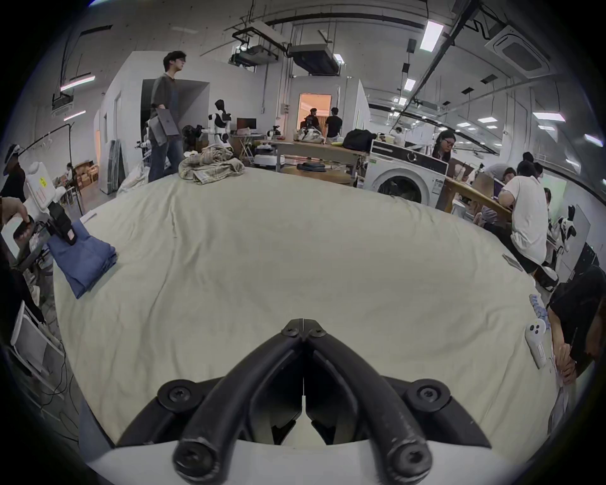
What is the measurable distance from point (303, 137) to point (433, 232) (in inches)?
55.58

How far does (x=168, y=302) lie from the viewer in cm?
21.2

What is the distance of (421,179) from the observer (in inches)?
40.76

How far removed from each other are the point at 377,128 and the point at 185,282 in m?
8.22

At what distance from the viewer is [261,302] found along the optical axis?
245 mm

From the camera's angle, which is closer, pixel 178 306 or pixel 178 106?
pixel 178 306

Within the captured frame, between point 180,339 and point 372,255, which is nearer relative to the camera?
point 180,339

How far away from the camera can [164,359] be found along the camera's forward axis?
0.14 metres

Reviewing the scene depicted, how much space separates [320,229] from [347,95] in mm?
6249

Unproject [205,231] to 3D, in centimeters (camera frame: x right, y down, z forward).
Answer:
(-22.8, -2.6, 37.9)

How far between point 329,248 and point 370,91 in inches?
329.99

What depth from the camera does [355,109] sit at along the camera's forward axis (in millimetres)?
4598

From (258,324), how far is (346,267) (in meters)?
0.19

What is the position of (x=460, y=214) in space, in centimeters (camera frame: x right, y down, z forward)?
(204.6, -36.2, 172.0)

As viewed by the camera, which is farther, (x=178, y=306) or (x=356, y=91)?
(x=356, y=91)

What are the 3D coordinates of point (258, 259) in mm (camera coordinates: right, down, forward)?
(-82, 31, 322)

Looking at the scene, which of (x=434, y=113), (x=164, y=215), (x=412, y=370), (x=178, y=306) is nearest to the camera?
(x=412, y=370)

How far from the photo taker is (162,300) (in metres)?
0.21

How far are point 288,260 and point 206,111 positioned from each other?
5.20 metres

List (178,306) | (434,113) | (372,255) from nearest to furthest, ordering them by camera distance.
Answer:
(178,306) < (372,255) < (434,113)

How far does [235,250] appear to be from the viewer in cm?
33.6

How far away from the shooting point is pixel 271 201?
56.1 cm

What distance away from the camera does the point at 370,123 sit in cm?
609.6
